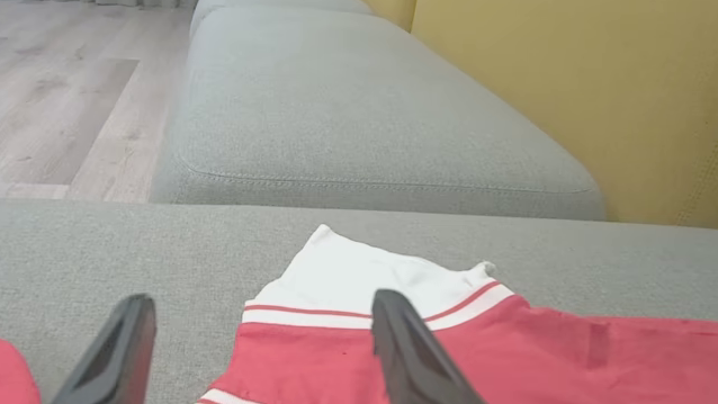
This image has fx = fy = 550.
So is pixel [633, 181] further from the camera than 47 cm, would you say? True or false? True
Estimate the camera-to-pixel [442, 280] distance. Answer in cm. 36.4 cm
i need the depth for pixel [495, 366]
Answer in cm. 30.6 cm
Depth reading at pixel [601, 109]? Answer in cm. 83.7 cm
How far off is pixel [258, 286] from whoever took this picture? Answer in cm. 35.1 cm
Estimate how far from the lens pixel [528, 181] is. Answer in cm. 70.8 cm
